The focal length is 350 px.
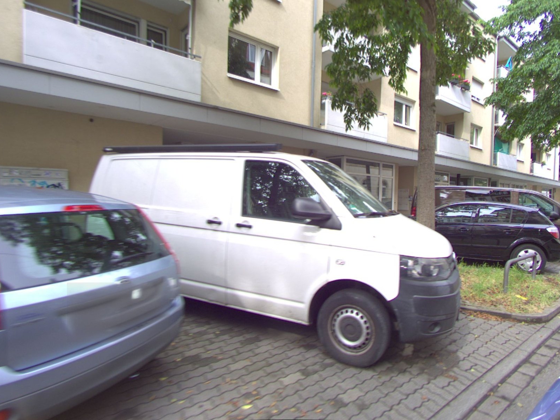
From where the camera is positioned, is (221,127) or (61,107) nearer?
(61,107)

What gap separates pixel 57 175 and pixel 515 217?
10046 mm

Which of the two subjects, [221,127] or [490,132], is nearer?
[221,127]

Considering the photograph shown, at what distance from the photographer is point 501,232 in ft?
23.9

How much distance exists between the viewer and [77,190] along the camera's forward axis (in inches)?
121

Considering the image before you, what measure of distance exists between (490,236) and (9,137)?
10.2 meters

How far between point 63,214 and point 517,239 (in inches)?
317

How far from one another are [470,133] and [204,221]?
25111 millimetres

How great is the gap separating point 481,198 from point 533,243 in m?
1.46

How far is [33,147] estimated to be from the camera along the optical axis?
743 centimetres

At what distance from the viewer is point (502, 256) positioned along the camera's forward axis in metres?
7.37

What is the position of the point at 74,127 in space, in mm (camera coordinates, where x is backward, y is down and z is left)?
(-7861, -1770, 4563)

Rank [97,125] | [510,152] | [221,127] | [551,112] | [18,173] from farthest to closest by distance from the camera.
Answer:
[510,152]
[551,112]
[221,127]
[97,125]
[18,173]

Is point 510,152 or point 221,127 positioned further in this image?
point 510,152

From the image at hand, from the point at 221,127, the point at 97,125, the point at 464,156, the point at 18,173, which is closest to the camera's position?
the point at 18,173

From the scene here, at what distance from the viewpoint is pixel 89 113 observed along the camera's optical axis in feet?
26.0

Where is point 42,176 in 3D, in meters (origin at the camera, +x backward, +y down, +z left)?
(-7.25, -0.66, 4.85)

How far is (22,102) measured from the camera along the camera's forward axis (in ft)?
23.3

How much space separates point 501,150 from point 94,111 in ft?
79.9

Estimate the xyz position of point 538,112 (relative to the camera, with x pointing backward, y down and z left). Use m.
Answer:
(-14.15, -3.92, -10.83)

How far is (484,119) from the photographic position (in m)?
21.9

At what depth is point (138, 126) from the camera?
28.6ft

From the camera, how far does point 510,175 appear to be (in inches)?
868
